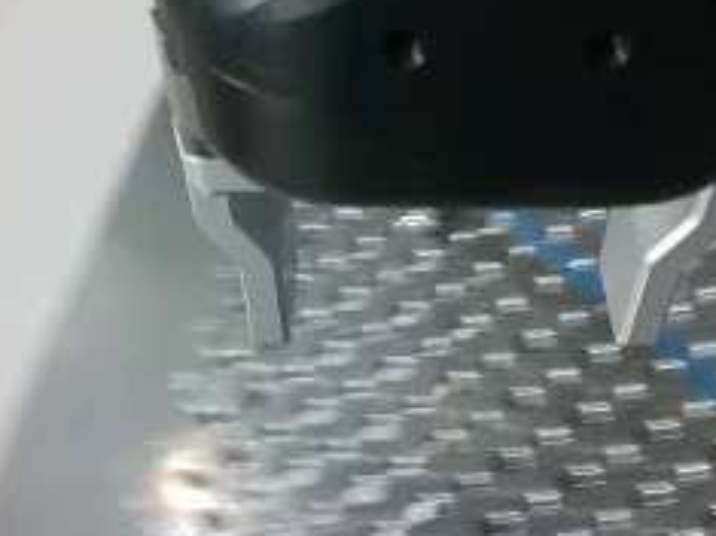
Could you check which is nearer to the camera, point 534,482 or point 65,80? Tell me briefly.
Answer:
Point 534,482 sits closer.
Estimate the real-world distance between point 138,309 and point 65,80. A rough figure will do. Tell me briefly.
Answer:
I get 4 in.
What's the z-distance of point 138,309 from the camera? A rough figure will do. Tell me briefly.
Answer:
That's 12 in.
